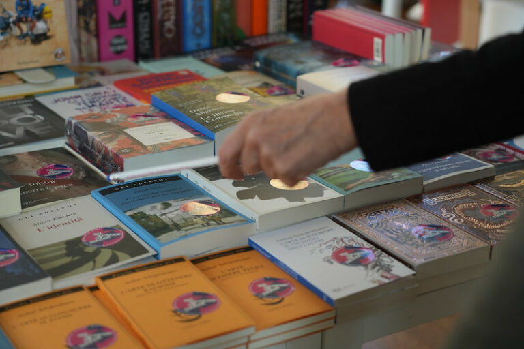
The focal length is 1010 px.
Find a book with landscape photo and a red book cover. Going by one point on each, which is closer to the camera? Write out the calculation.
Book with landscape photo: pixel (175, 216), depth: about 116.7 cm
Red book cover: pixel (156, 83), depth: about 155.9 cm
Comparison: 116.7 < 155.9
Answer: book with landscape photo
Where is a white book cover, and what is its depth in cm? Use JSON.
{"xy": [332, 260], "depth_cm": 110.8}
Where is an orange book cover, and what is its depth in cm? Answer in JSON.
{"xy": [261, 287], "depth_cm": 107.9}
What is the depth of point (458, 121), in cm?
90.4
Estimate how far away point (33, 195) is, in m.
1.226
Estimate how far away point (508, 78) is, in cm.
88.6
